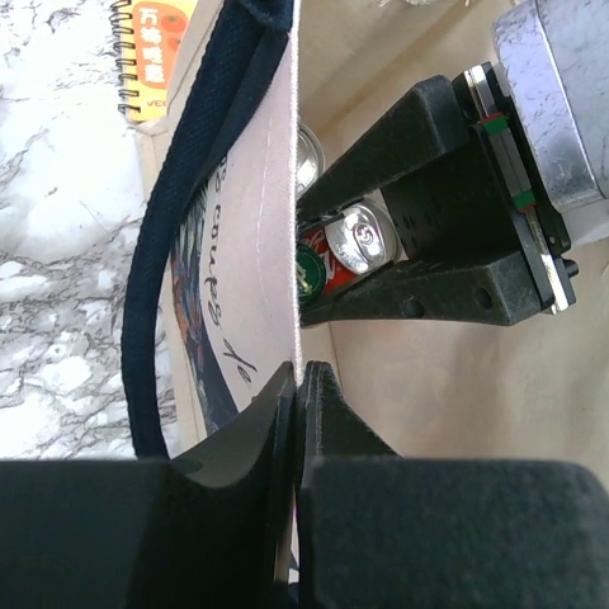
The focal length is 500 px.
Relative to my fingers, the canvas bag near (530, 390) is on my right.
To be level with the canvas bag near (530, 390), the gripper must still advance 5.4 centimetres.
